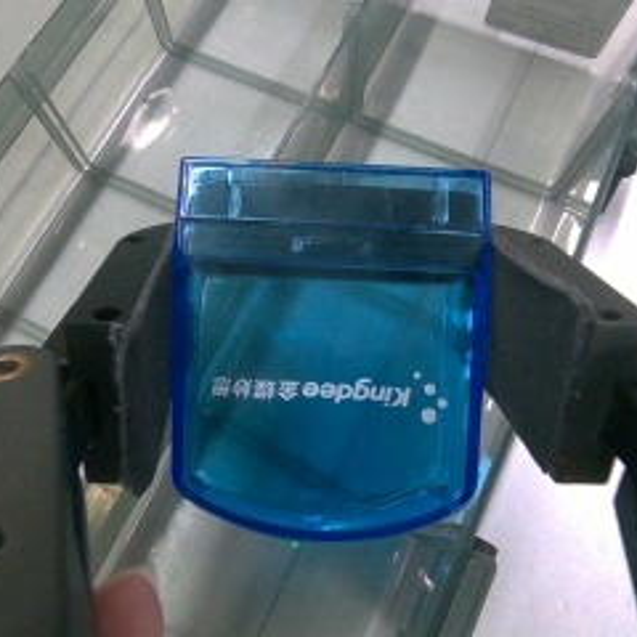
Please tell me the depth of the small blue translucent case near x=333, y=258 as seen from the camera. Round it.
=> 8 centimetres
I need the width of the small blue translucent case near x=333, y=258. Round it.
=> 5 centimetres
